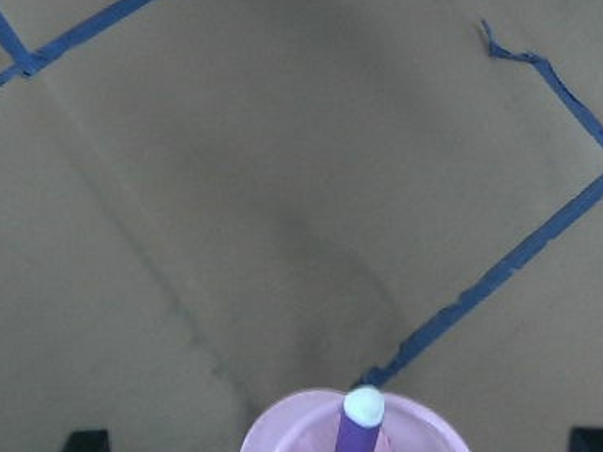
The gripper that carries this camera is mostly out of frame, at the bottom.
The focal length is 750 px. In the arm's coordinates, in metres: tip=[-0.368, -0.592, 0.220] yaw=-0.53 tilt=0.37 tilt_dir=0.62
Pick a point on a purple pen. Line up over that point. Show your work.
Purple pen: at (365, 405)
Spot straight below the gripper: (243, 382)
Offset right in the image ≈ 0.033 m
Offset up in the image ≈ -0.004 m
Image right, in the arm's axes = (cos(yaw), sin(yaw)) = (cos(-0.53), sin(-0.53)) = (0.863, -0.506)
Image up, in the arm's axes = (-sin(yaw), cos(yaw)) = (0.506, 0.863)
Move = offset right × image right + offset up × image up = 0.033 × (0.863, -0.506) + (-0.004) × (0.506, 0.863) = (0.026, -0.020) m
New position = tip + move = (-0.368, -0.592) + (0.026, -0.020) = (-0.342, -0.612) m
Distance to move = √(0.026² + (-0.020)²) = 0.033 m
Lined up before moving (within 0.02 m)? 0.033 ≥ 0.02, so no
